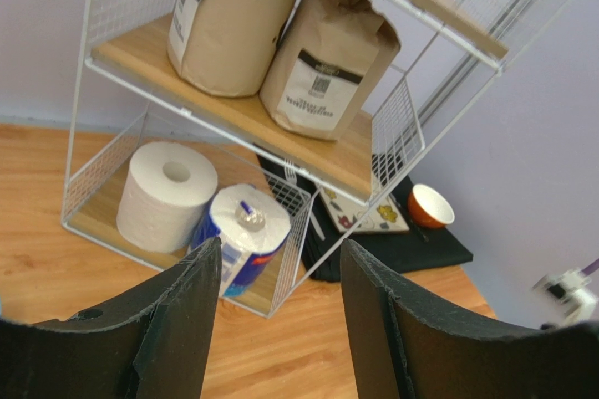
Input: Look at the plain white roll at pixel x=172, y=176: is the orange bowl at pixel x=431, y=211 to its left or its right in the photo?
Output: right
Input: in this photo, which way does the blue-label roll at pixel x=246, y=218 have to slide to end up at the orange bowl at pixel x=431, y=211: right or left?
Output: right
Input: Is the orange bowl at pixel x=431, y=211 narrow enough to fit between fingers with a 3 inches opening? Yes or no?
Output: No
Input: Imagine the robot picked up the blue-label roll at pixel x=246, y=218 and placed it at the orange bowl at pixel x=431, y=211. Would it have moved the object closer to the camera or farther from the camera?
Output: farther
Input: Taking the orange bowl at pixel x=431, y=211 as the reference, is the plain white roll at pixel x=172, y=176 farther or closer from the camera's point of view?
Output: closer
